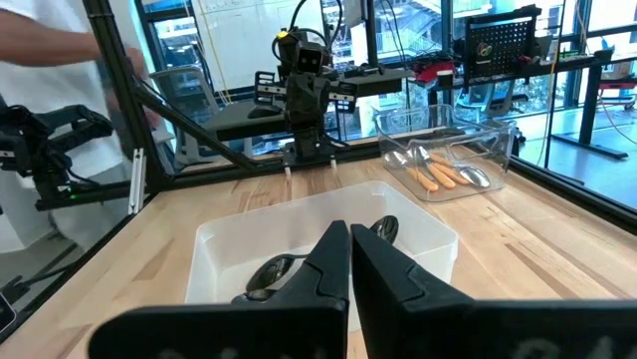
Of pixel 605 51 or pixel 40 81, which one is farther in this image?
pixel 605 51

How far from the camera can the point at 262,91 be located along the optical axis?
1.857ft

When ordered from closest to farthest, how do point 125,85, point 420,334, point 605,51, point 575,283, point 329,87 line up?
point 420,334 < point 575,283 < point 329,87 < point 125,85 < point 605,51

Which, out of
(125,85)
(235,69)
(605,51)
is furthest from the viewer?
(235,69)

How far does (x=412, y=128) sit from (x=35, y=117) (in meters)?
0.86

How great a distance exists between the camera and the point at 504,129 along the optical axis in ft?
1.58

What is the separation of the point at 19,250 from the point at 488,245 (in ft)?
10.75

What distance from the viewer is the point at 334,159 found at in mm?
751

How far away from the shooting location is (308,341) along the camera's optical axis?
0.04 m

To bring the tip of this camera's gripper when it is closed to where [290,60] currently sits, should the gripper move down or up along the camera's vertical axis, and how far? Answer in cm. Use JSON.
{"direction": "up", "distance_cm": 25.1}

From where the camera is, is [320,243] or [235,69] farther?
[235,69]

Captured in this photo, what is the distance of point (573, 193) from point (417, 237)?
258 millimetres

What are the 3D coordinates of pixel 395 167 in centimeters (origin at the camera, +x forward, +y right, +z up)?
(65.4, 14.4, 2.4)

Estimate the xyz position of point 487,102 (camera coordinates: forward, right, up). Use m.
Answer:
(3.152, 1.596, 0.753)

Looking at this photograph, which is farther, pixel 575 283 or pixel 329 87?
pixel 329 87

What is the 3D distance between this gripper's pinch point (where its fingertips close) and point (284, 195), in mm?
528

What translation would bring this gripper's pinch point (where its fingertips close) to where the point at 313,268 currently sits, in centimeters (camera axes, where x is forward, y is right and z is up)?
(-3.9, -1.3, -0.1)

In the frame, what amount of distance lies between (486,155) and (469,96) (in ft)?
10.85

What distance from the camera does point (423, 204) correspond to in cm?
51.5

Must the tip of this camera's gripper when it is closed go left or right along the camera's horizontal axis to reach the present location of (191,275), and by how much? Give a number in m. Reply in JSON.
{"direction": "left", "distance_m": 0.146}

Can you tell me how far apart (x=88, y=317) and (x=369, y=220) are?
366 millimetres

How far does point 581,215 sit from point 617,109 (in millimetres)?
4266

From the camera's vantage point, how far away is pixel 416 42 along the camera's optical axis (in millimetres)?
3548

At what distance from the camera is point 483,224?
17.20 inches

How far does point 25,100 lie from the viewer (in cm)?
75.9

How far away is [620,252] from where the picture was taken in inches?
13.66

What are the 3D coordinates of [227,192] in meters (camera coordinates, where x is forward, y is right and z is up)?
(0.683, -0.207, -0.030)
